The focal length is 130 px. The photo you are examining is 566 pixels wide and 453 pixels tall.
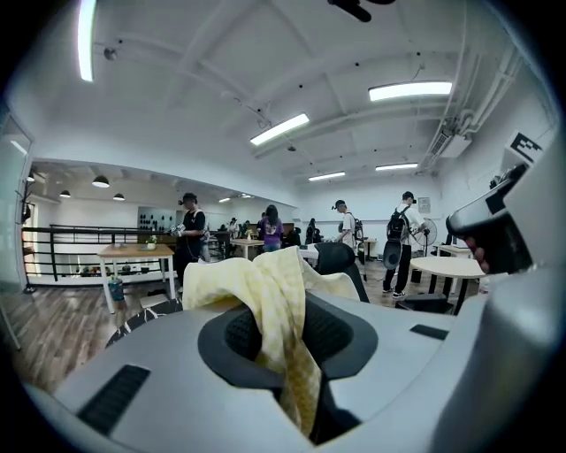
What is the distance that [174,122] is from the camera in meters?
2.112

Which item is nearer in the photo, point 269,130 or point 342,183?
point 269,130

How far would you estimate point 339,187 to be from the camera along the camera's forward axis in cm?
575.8

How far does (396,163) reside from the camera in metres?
3.810

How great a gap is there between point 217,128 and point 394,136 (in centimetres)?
502.8

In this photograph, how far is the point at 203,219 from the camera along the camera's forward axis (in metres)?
1.963

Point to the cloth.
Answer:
[258,293]

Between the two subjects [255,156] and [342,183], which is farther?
[342,183]

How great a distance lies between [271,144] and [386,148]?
3738 millimetres

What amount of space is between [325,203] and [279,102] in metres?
4.635

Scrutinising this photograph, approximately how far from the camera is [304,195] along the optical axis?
6.699 m

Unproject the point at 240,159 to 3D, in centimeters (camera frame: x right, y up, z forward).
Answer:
(-133.9, 202.1, 387.2)

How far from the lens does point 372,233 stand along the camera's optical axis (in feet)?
16.432

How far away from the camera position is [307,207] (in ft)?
21.782

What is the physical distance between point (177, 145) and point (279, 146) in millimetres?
2792

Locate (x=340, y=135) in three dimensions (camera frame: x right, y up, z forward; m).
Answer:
(1.651, 2.538, 3.272)

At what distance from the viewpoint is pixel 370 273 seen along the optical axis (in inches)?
128.46

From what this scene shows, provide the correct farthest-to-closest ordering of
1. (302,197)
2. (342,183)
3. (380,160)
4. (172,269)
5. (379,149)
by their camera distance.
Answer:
(302,197), (342,183), (380,160), (379,149), (172,269)
